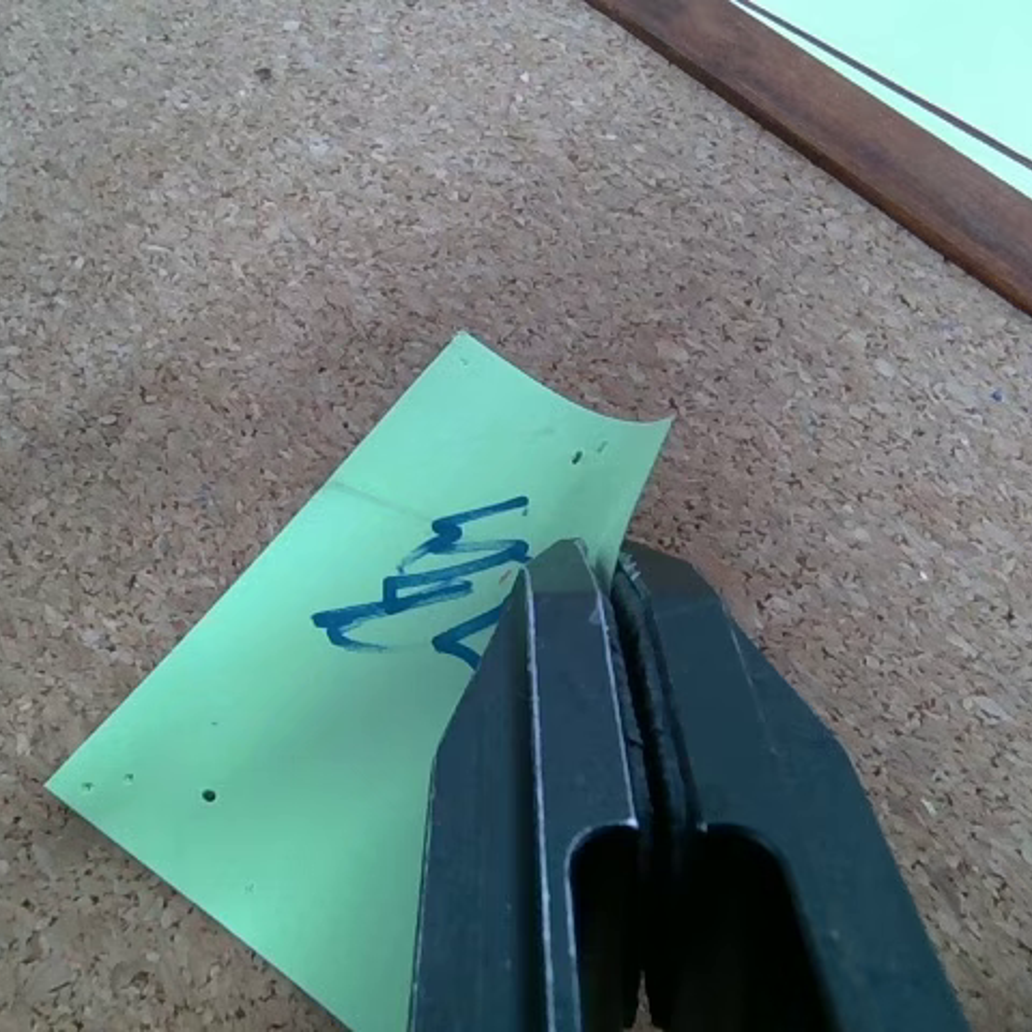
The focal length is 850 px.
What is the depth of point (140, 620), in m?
0.103
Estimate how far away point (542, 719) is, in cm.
6.6
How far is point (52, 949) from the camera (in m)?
0.088
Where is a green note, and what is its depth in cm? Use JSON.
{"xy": [377, 710], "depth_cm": 9.9}
